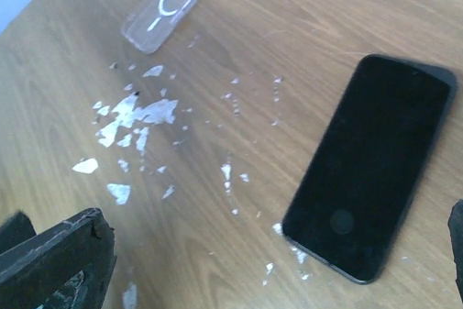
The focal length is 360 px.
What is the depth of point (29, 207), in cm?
38.2
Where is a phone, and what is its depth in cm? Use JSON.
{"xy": [353, 198], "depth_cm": 22.9}
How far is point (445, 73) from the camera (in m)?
0.23
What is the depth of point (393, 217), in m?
0.21
